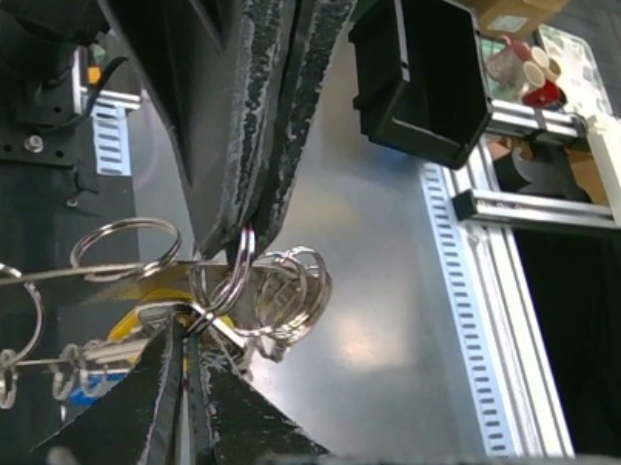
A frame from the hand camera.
In this image, is the spot at pixel column 512, row 111 over 200 cm away from the camera?
(A) Yes
(B) No
Answer: B
is the spot at pixel column 406, row 350 further away than 100 cm from cam
(A) No
(B) Yes
Answer: A
Say whether the spot at pixel column 450, row 277 sits closer to the lens than the spot at pixel column 489, row 10 does.
(A) Yes
(B) No
Answer: A
the depth at the spot at pixel column 219, row 113?
(A) 17.2 cm
(B) 12.2 cm
Answer: B
which one closer to camera, the spot at pixel column 503, row 111 or the spot at pixel column 469, row 421?
(A) the spot at pixel column 469, row 421
(B) the spot at pixel column 503, row 111
Answer: A
